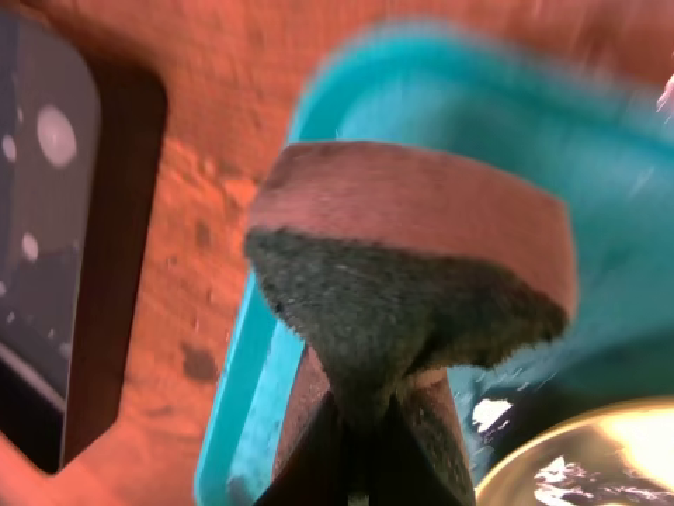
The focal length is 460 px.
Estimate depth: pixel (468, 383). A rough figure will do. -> 18cm
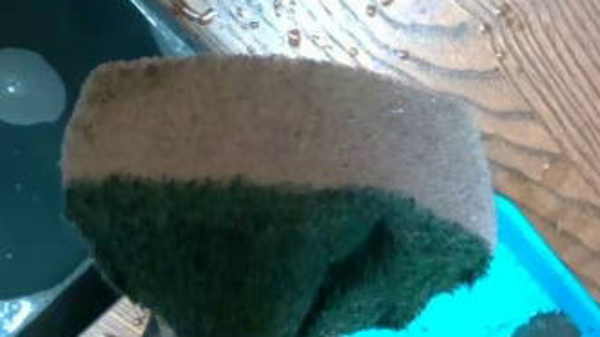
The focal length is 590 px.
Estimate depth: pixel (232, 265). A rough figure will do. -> 7cm
